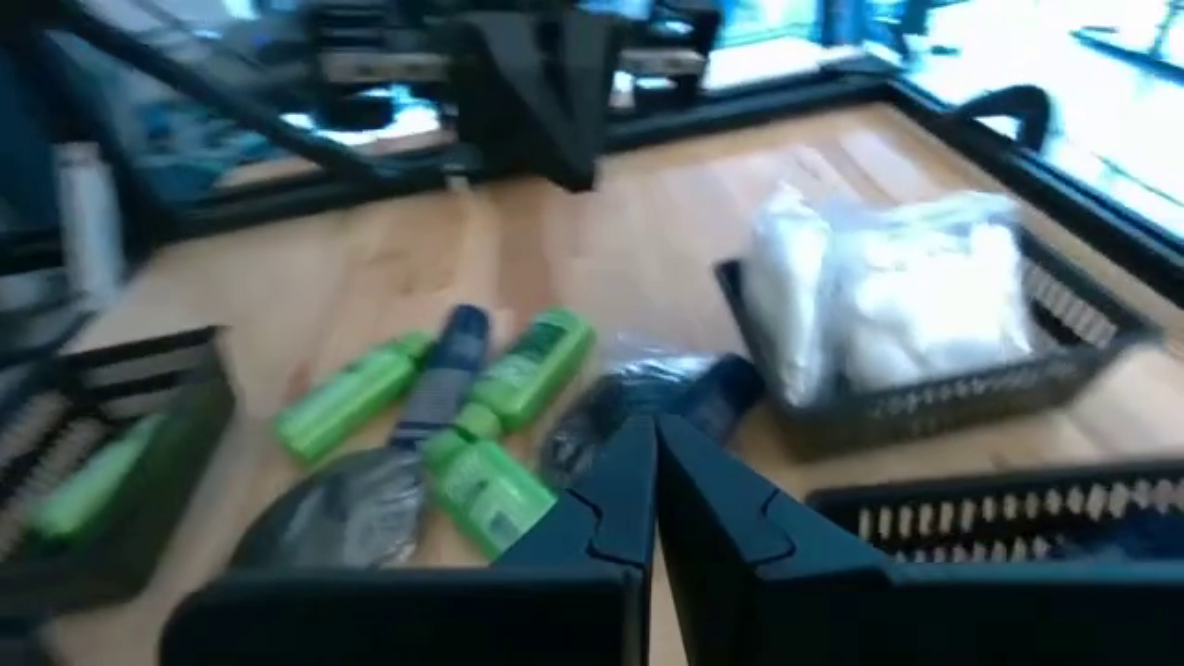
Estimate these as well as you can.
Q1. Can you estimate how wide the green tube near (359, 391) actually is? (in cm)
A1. About 3.1 centimeters across.

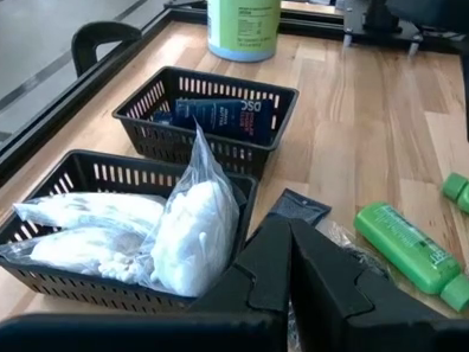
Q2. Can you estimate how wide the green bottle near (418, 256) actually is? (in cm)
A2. About 3.3 centimeters across.

